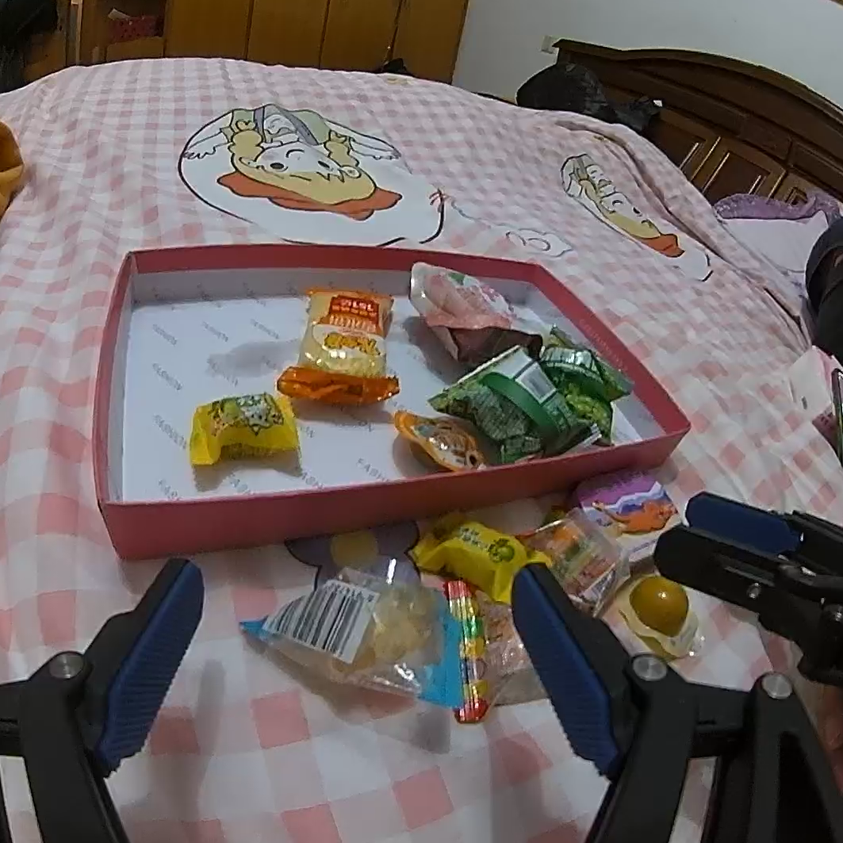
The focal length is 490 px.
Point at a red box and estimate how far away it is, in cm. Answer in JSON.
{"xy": [247, 519], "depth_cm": 14.9}
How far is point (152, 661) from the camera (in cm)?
8.1
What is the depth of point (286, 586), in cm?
16.0
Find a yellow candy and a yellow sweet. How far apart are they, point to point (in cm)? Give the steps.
Yellow candy: at (473, 542), depth ≈ 16.5 cm
Yellow sweet: at (243, 427), depth ≈ 17.9 cm
Offset across the image ≈ 9.3 cm
Depth offset = 17.9 − 16.5 = 1.4 cm
Distance = √(offset across the image² + depth offset²) = √(9.3² + 1.4²) = 9.4 cm
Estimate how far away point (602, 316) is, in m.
0.344
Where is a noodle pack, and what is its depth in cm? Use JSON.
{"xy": [342, 351], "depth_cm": 21.3}
